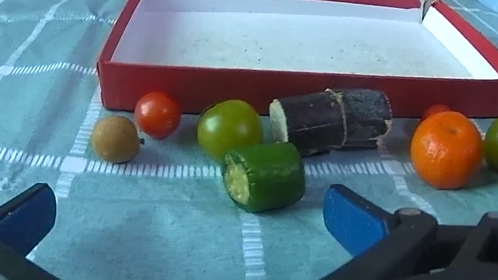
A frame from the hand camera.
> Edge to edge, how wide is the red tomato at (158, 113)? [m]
0.028 m.
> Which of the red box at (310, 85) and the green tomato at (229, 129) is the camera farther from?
The red box.
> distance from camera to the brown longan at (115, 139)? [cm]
21.0 cm.
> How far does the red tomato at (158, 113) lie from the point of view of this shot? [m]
0.231 m.
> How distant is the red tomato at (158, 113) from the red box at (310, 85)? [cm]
9.2 cm.
